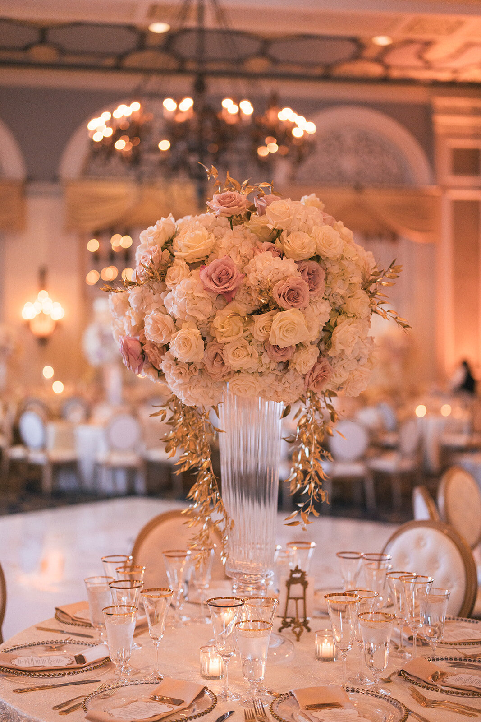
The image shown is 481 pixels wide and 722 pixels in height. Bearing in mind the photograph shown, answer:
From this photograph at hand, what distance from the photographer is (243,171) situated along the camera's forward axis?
1066 cm

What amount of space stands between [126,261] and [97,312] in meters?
0.87

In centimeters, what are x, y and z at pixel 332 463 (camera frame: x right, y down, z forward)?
(87, 97, 720)

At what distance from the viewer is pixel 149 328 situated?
69.4 inches

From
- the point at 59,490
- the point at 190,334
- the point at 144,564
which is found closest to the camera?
the point at 190,334

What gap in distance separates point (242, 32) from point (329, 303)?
8.03 m

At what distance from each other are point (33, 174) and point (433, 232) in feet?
18.6

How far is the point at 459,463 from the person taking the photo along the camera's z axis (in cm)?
758

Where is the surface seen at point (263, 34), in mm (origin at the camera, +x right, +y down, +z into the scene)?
(273, -3867, 9031)

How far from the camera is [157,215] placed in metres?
10.6

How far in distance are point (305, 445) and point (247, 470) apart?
0.16 metres

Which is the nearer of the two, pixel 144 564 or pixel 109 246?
pixel 144 564

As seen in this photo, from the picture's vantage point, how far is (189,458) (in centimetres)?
191

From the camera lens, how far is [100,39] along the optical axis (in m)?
9.38

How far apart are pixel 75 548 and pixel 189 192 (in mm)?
6347

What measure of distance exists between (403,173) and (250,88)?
2.52 metres

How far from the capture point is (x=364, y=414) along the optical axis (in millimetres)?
8055

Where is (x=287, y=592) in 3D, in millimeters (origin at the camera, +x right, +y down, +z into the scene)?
(125, 609, 2008)

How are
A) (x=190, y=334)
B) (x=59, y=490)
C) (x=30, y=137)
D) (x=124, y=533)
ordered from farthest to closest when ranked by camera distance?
1. (x=30, y=137)
2. (x=59, y=490)
3. (x=124, y=533)
4. (x=190, y=334)

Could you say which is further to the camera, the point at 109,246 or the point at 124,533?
the point at 109,246

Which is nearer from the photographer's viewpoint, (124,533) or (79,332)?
(124,533)

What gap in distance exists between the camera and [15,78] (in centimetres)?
1038

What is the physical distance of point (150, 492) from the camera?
847 cm
